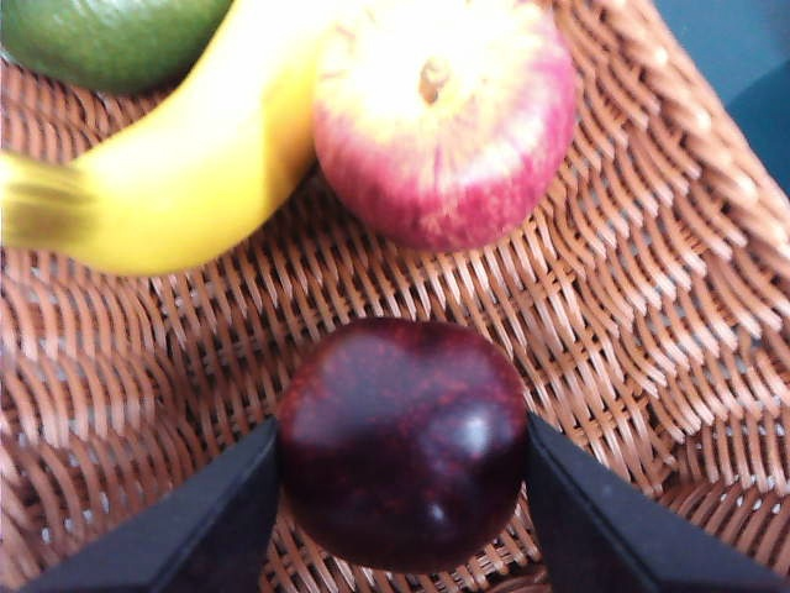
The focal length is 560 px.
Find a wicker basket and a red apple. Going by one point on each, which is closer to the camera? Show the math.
Wicker basket: at (667, 284), depth ≈ 15.6 cm
Red apple: at (444, 117), depth ≈ 13.0 cm
Comparison: 13.0 < 15.6
Answer: red apple
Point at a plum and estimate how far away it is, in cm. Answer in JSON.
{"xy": [406, 446], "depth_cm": 10.1}
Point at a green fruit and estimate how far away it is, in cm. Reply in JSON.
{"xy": [112, 37], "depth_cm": 16.2}
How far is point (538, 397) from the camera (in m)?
0.175
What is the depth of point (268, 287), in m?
0.184
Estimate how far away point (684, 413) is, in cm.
16.3
